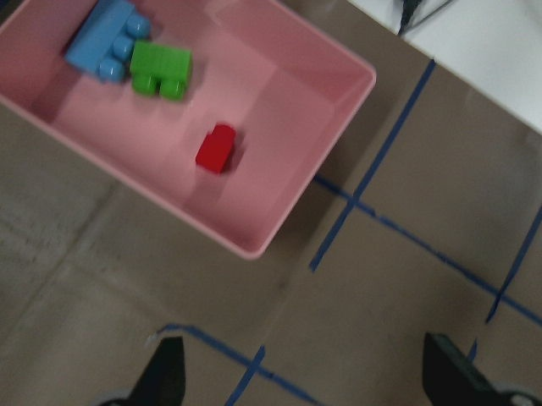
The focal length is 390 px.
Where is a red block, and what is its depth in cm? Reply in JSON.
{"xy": [217, 145], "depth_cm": 44.7}
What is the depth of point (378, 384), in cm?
48.0
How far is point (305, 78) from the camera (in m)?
0.492
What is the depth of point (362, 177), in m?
0.502
